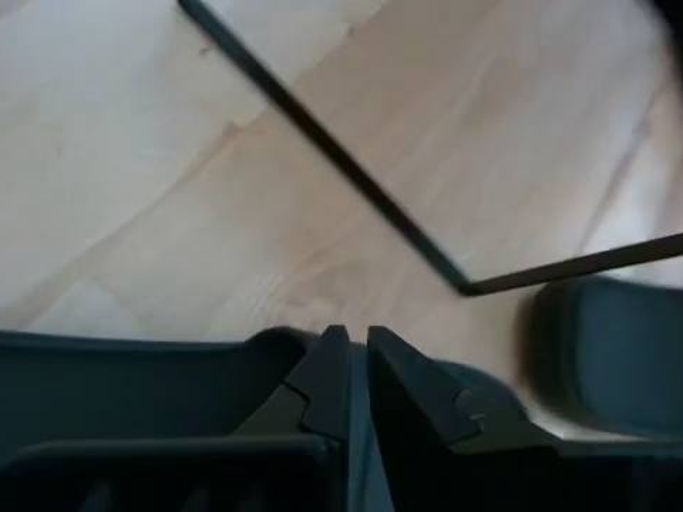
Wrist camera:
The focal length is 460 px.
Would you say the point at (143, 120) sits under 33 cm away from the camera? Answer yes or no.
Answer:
Yes
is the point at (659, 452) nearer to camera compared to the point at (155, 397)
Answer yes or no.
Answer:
Yes
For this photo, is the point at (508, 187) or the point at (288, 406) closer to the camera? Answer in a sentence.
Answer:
Of the point at (288, 406) and the point at (508, 187), the one nearer the lens is the point at (288, 406).
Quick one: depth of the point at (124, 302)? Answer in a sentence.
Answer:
Relative to the camera, the point at (124, 302) sits at a depth of 17.0 cm.
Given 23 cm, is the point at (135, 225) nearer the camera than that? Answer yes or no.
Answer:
Yes
